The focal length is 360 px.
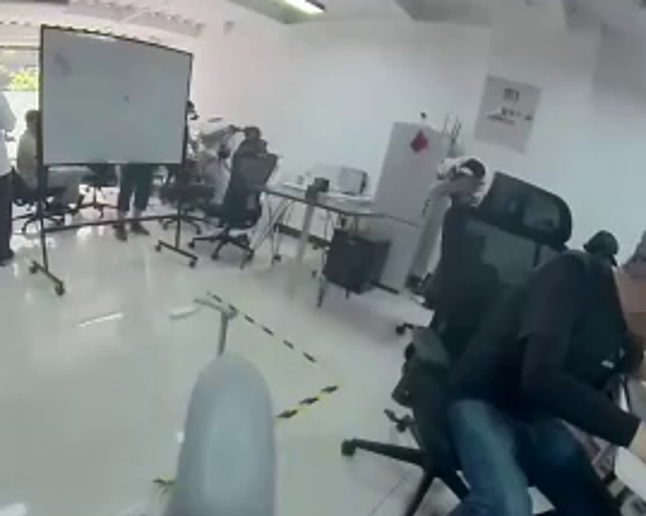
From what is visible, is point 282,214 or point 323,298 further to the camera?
point 282,214

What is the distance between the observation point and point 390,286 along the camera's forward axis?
391.5cm

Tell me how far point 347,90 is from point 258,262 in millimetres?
2323

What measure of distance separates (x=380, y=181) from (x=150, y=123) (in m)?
2.171

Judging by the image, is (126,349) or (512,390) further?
(126,349)

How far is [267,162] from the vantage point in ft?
11.772

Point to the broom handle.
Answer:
[212,471]

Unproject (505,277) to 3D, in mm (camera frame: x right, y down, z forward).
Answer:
(673, 42, 1395)

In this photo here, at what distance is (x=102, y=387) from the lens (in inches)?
52.84

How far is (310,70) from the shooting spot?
183.07 inches

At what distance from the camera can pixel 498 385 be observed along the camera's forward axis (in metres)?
1.023

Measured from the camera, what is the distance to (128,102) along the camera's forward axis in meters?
2.546

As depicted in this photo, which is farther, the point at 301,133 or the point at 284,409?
the point at 301,133

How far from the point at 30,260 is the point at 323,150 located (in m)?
3.473

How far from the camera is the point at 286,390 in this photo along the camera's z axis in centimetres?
176.0

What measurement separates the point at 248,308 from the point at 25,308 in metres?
1.570

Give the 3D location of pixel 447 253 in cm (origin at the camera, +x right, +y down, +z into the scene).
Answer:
(44.7, -2.8, 139.2)

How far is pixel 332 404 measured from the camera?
175.5 cm
